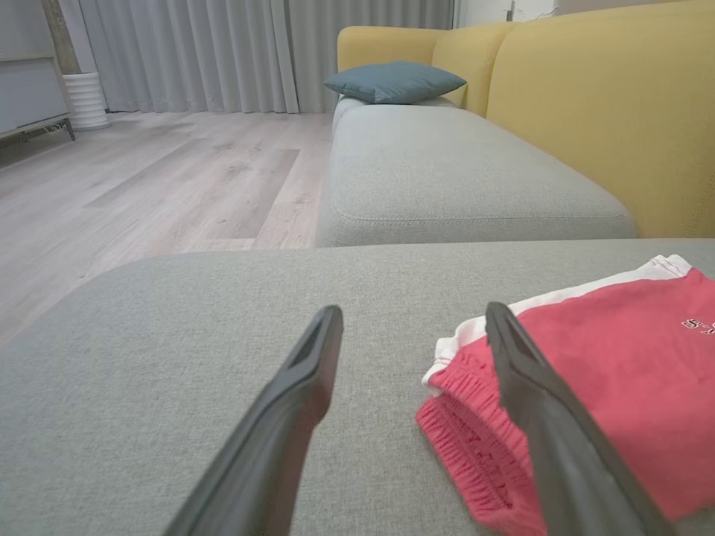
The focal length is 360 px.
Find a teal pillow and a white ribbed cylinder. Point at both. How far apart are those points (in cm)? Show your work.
Teal pillow: at (400, 83), depth ≈ 150.2 cm
White ribbed cylinder: at (89, 117), depth ≈ 245.7 cm
Gap across the image ≈ 225.3 cm
Depth gap = 245.7 - 150.2 = 95.5 cm
Straight-line distance = √(gap across the image² + depth gap²) = √(225.3² + 95.5²) = 244.7 cm
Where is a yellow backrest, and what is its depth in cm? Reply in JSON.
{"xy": [707, 101], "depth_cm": 53.8}
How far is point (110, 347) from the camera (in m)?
0.258
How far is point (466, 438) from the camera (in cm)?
17.6
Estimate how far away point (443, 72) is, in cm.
164.2
